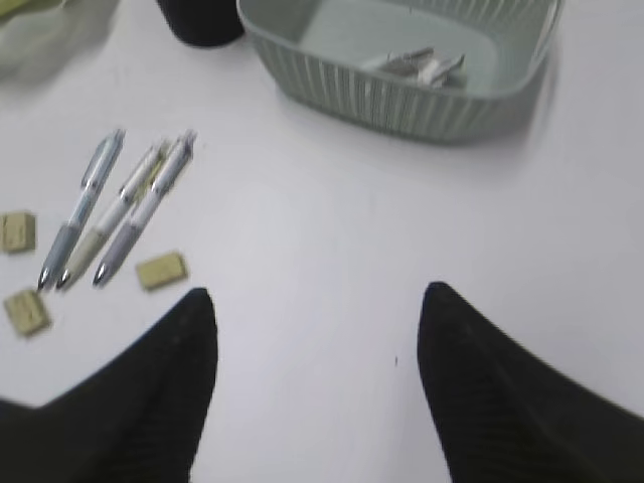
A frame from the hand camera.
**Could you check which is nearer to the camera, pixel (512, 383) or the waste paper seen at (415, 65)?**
pixel (512, 383)

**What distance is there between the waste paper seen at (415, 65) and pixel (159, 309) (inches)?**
10.5

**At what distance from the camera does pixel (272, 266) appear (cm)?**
35.9

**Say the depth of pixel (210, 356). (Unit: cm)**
11.3

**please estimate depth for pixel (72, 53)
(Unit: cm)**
42.1

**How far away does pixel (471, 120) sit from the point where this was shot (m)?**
0.330

